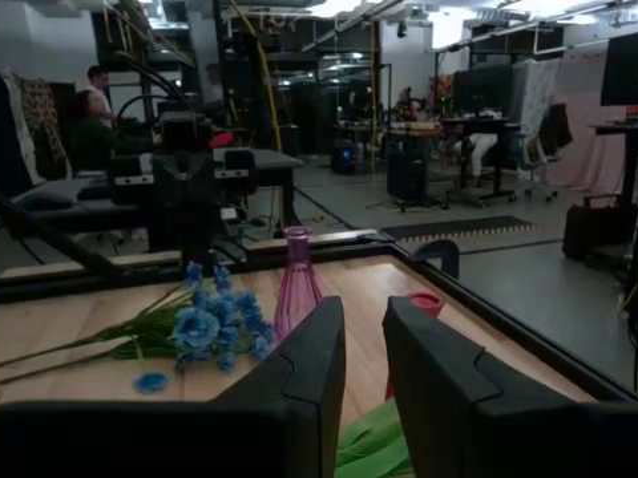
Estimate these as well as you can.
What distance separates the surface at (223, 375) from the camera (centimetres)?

46.9 cm

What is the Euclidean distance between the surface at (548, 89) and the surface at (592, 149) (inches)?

31.0 in

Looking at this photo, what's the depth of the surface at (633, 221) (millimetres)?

2855 mm

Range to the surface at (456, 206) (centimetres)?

447.3 cm

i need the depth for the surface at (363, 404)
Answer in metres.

0.417 m

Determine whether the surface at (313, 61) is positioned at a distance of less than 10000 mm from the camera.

Yes

